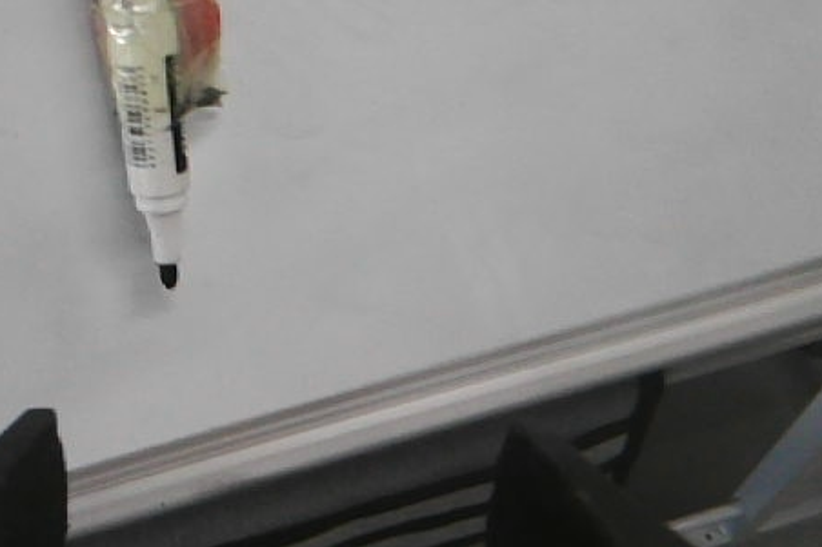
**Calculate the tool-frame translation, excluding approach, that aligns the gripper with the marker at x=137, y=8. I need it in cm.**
Left 3.1cm, up 4.6cm

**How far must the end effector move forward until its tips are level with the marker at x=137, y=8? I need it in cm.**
11.4cm

